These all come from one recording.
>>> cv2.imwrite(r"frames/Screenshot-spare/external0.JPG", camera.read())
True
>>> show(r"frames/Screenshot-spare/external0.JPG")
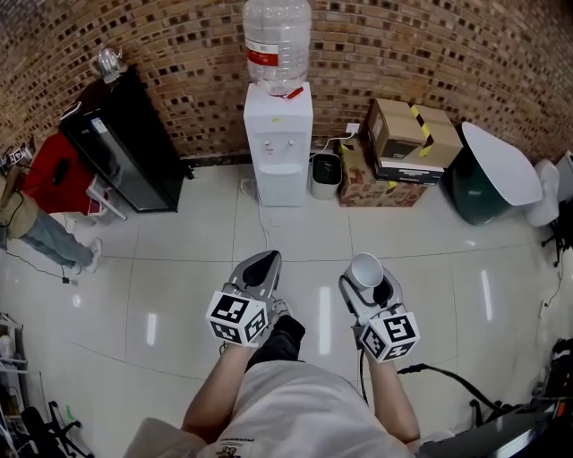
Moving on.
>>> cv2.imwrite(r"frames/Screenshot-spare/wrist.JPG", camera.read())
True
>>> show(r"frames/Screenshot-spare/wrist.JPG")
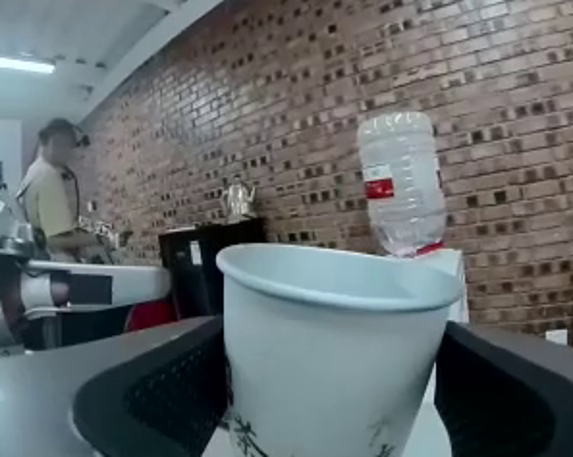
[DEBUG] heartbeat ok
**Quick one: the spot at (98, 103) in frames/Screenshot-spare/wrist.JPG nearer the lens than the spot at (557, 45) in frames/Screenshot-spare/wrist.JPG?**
no

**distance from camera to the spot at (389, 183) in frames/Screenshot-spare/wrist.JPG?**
around 77 cm

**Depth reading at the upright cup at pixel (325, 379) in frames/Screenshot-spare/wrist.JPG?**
around 6 cm

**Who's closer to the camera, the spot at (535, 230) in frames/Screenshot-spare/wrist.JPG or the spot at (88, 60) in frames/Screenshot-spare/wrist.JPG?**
the spot at (535, 230) in frames/Screenshot-spare/wrist.JPG

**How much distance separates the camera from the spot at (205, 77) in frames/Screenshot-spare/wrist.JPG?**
around 171 cm

